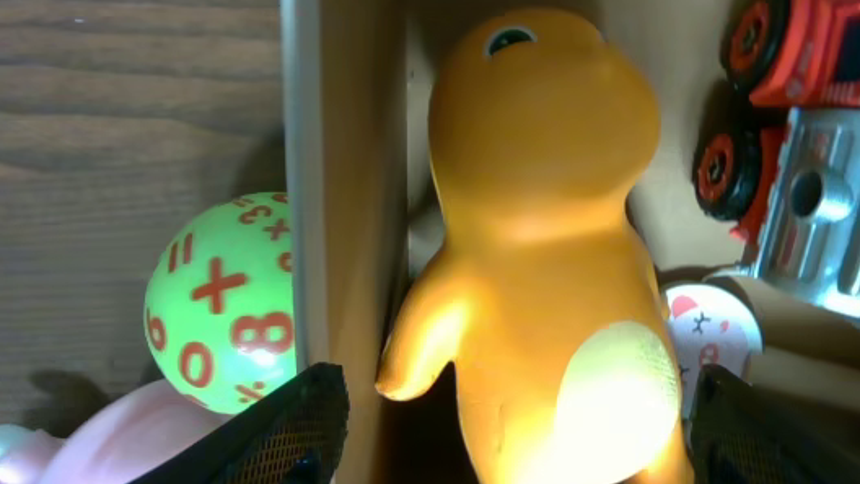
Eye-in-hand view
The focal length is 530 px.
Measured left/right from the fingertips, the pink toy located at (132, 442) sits five inches left.
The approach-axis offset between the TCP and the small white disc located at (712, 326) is three inches.
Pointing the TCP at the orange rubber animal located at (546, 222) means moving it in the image up.
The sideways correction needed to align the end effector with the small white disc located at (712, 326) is three inches right.
